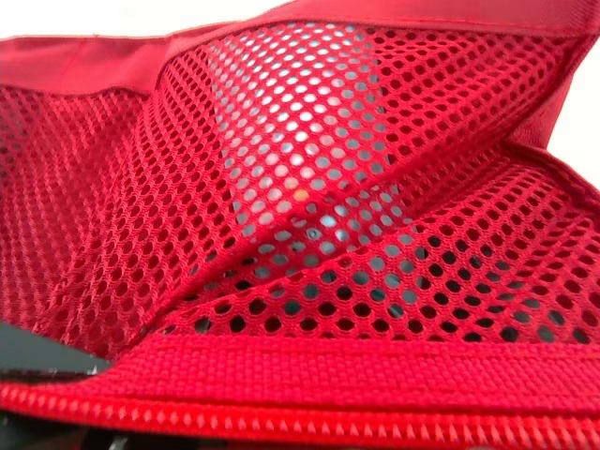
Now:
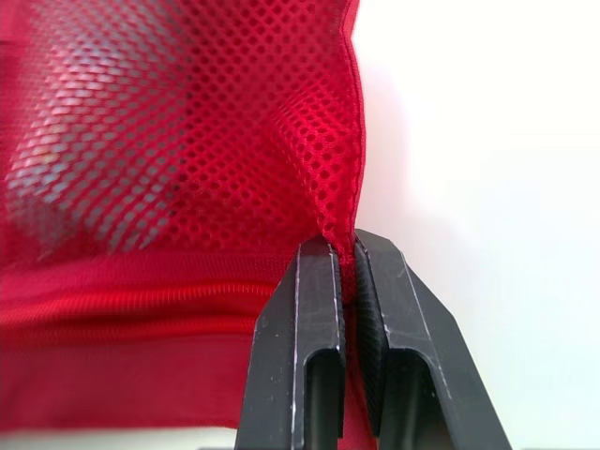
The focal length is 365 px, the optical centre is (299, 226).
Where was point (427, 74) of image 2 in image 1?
out of view
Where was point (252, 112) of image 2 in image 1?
out of view
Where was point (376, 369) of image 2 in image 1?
on the gripper
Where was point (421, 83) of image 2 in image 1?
out of view
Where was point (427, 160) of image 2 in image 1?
out of view
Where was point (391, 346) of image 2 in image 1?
out of view
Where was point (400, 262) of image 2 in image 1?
out of view
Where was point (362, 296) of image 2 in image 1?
on the gripper
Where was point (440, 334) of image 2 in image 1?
out of view
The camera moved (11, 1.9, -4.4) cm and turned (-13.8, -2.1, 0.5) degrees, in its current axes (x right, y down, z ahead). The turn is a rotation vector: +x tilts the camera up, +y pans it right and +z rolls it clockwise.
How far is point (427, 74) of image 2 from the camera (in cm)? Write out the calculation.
Match in image 1: out of view, so can't triangulate
Depth by eye ≈ 14.3 cm
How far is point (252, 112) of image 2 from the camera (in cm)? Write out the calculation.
Match in image 1: out of view, so can't triangulate
Depth by eye ≈ 12.1 cm
